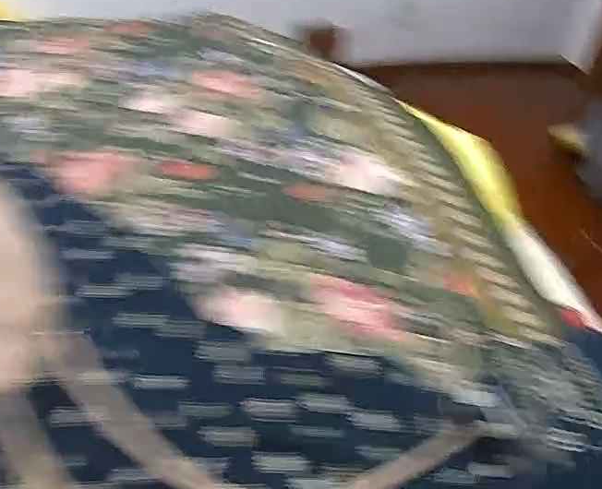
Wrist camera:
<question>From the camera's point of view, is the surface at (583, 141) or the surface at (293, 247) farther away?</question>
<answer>The surface at (583, 141).</answer>
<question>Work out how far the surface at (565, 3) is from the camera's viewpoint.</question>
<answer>About 1.89 meters.</answer>
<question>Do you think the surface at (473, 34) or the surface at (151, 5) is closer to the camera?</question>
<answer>The surface at (151, 5).</answer>
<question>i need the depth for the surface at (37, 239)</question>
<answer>About 0.31 meters.</answer>
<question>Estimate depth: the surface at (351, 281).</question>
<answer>About 0.36 meters.</answer>
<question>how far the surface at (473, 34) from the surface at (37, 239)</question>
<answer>About 1.87 meters.</answer>
